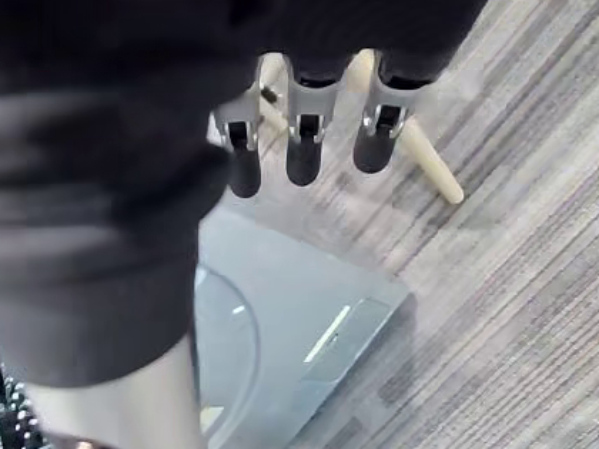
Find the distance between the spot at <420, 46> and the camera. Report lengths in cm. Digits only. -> 8.1
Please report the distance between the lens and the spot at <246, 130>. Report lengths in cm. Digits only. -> 14.0
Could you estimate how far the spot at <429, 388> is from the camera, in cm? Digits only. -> 61.7
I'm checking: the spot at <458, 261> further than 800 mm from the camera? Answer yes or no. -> No.
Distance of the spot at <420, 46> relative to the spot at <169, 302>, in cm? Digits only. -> 6.5
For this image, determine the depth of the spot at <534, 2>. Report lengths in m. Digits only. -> 0.648
